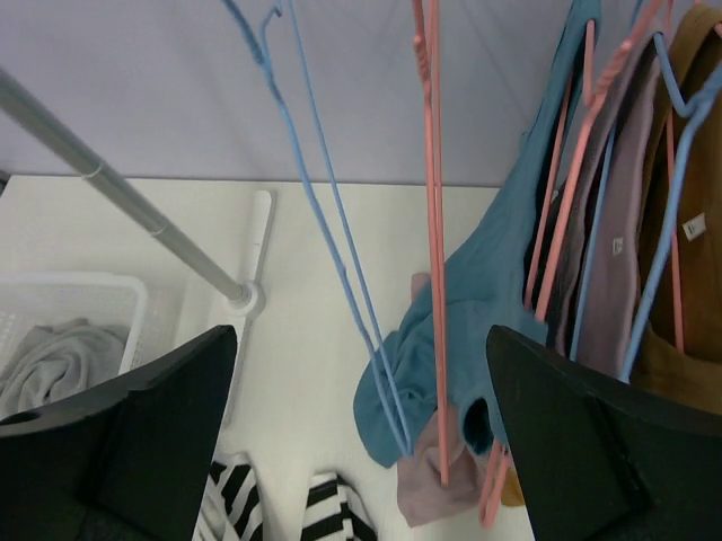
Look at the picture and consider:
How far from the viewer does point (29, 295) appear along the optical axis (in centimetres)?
64.2

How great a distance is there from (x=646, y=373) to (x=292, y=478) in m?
0.441

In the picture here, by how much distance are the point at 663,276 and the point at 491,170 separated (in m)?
0.389

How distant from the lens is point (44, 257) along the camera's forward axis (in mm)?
754

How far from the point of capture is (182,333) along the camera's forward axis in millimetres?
664

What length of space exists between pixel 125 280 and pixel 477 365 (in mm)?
472

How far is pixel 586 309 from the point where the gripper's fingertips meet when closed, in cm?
20.6

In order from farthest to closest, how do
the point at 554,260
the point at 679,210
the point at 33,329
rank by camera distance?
1. the point at 33,329
2. the point at 679,210
3. the point at 554,260

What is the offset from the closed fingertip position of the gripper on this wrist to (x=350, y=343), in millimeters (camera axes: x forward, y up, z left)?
(471, -76, 20)

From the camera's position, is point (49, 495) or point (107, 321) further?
point (107, 321)

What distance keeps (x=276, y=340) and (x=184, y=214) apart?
0.945 feet

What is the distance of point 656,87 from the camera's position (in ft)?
0.924

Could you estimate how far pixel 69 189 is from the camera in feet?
2.638

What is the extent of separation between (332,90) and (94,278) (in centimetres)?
40.8

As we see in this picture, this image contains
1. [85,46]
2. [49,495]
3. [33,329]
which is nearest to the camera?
[49,495]

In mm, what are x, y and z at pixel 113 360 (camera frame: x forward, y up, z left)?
(598, -116, 344)

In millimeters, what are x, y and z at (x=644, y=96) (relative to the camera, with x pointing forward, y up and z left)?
(286, 118, -183)

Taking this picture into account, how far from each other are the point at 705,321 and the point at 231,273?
59.8 cm

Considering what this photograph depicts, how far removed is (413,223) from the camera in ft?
2.226

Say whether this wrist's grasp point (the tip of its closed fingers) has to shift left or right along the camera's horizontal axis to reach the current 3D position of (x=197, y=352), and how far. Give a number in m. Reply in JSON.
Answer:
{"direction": "left", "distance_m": 0.042}

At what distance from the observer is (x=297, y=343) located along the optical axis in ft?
2.071

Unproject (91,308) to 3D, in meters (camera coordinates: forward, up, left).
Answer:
(0.661, -0.050, 0.413)

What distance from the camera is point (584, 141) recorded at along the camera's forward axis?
206 millimetres

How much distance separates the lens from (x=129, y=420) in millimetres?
81

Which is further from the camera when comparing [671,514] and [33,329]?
[33,329]

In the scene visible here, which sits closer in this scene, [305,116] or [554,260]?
[554,260]

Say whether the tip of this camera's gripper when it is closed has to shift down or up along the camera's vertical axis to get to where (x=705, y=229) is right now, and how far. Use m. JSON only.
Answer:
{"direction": "up", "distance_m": 0.047}
